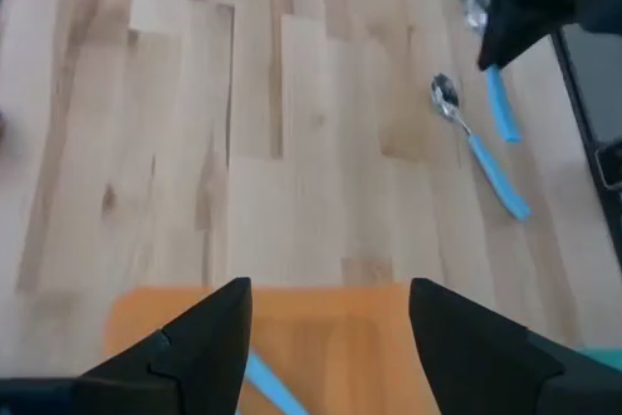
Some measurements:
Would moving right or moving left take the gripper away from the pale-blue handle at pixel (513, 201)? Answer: left
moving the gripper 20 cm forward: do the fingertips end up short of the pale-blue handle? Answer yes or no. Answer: Yes
